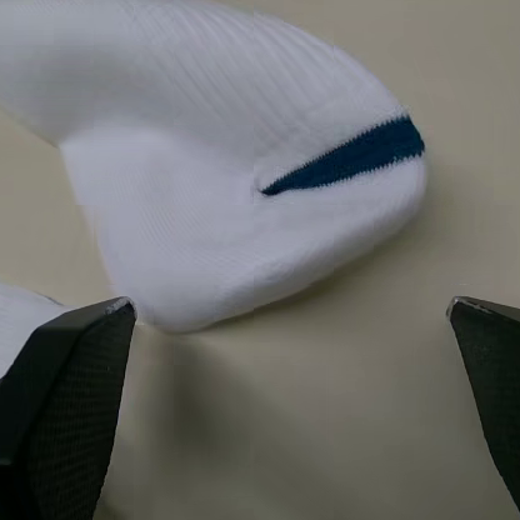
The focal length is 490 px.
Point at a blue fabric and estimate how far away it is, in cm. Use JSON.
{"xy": [394, 140], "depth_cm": 9.8}
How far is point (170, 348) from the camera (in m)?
0.110
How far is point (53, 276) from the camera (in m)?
0.124
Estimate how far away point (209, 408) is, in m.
0.104
